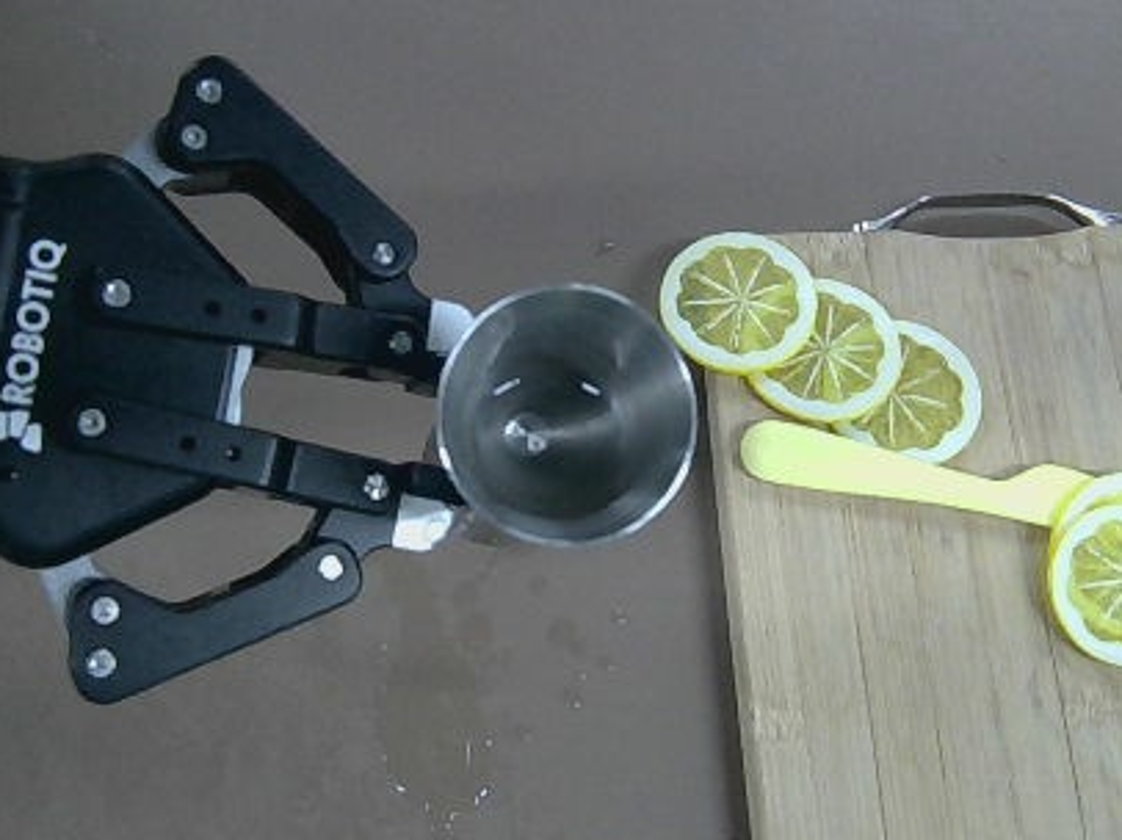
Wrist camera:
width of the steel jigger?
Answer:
I'd say 1.9 inches.
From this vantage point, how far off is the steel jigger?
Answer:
Estimated at 10.3 inches.
